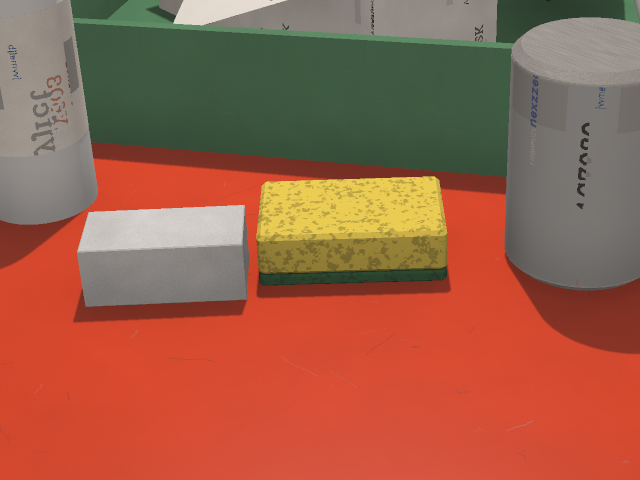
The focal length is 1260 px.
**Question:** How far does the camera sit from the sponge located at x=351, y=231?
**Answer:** 23.4 inches

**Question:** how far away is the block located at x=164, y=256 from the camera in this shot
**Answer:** 23.0 inches

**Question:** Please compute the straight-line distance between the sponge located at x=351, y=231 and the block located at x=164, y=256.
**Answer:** 3.5 inches

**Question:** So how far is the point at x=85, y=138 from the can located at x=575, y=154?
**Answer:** 10.4 inches

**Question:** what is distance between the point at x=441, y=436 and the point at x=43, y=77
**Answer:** 10.9 inches

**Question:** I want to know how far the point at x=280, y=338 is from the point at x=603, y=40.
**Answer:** 7.8 inches

